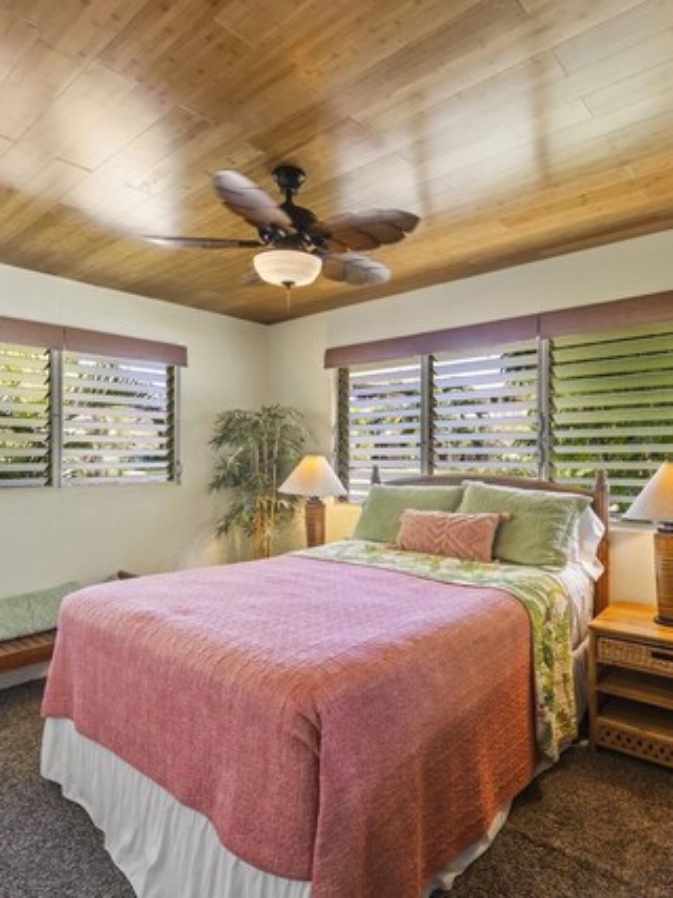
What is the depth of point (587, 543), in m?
2.94
